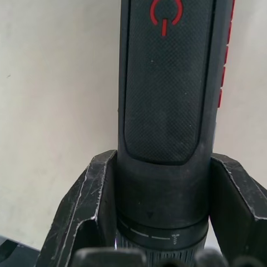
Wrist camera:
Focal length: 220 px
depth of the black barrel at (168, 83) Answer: about 0.066m
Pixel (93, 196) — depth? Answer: about 0.064m
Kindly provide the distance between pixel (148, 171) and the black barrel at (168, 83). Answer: about 0.029m
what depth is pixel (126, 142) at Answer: about 0.074m
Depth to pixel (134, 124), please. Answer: about 0.071m
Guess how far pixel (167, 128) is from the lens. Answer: about 0.069m
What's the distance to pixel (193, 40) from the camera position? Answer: about 0.062m
